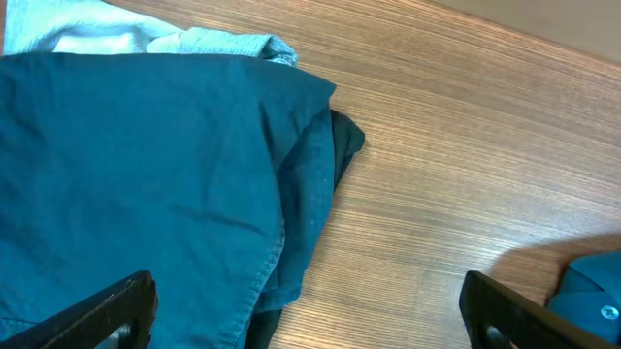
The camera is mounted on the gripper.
Q: Would the jaws have to travel up or down in the wrist-cam image to be aimed directly at the pale blue cloth seen at (52, 25)?
A: Up.
Q: How far should the hand move laterally to line up with the pale blue cloth seen at (52, 25)?
A: 19.7 centimeters to the left.
Q: Distance from the jaw tips to the pale blue cloth seen at (52, 25) along the approach axis?
A: 19.2 centimeters.
